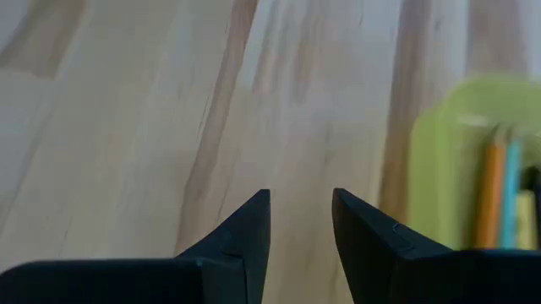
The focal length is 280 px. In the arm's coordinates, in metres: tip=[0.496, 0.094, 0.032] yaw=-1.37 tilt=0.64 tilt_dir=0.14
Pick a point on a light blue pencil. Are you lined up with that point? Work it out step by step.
Light blue pencil: at (511, 176)
Spot straight below the gripper: (293, 206)
Offset right in the image ≈ 0.114 m
Offset up in the image ≈ 0.015 m
Image right, in the arm's axes = (cos(yaw), sin(yaw)) = (cos(-1.37), sin(-1.37)) = (0.199, -0.980)
Image up, in the arm's axes = (-sin(yaw), cos(yaw)) = (0.980, 0.199)
Move = offset right × image right + offset up × image up = 0.114 × (0.199, -0.980) + 0.015 × (0.980, 0.199) = (0.037, -0.109) m
Goal = tip + move = (0.496, 0.094) + (0.037, -0.109) = (0.533, -0.015) m
Distance to move = √(0.037² + (-0.109)²) = 0.115 m
Lined up (within 0.02 m)? 0.115 ≥ 0.02, so no
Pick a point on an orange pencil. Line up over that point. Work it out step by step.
Orange pencil: at (487, 232)
Spot straight below the gripper: (293, 206)
Offset right in the image ≈ 0.096 m
Offset up in the image ≈ -0.013 m
Image right, in the arm's axes = (cos(yaw), sin(yaw)) = (cos(-1.37), sin(-1.37)) = (0.199, -0.980)
Image up, in the arm's axes = (-sin(yaw), cos(yaw)) = (0.980, 0.199)
Move = offset right × image right + offset up × image up = 0.096 × (0.199, -0.980) + (-0.013) × (0.980, 0.199) = (0.006, -0.097) m
Goal = tip + move = (0.496, 0.094) + (0.006, -0.097) = (0.502, -0.003) m
Distance to move = √(0.006² + (-0.097)²) = 0.097 m
Lined up before the move (within 0.02 m)? 0.097 ≥ 0.02, so no
